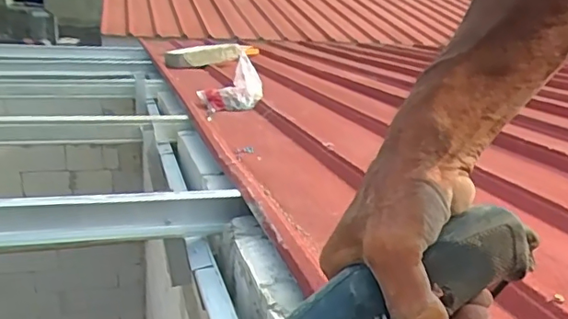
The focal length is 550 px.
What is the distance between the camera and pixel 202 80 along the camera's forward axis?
113.75 inches

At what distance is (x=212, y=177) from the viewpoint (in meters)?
1.176

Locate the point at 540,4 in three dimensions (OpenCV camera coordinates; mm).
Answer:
(144, -87, 310)

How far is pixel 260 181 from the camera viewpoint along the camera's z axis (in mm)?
1085

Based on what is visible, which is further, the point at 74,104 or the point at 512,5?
the point at 74,104

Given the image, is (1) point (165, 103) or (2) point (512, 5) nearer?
(2) point (512, 5)

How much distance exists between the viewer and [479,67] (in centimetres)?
31.1

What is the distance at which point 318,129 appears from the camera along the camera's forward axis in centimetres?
150.4

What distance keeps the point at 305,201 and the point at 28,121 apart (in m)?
0.839

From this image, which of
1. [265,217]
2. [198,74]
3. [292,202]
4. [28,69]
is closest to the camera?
[265,217]

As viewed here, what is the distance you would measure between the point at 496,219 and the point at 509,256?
0.022m

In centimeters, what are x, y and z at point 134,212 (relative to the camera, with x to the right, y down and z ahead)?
(-24.9, 8.9, 91.2)

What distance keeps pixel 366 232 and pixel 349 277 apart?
0.092 feet

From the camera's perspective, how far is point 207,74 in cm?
292.8

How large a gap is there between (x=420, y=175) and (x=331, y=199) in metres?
0.724

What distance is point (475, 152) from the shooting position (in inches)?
12.61

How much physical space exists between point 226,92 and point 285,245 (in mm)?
1110

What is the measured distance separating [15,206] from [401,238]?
2.459 ft

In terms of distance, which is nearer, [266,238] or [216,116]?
[266,238]

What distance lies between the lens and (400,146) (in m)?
0.302

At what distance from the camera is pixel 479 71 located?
0.312m

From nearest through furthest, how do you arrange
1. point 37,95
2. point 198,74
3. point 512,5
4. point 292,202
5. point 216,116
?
point 512,5 → point 292,202 → point 216,116 → point 37,95 → point 198,74

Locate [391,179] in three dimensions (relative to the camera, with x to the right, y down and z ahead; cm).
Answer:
(5.7, 1.1, 29.1)
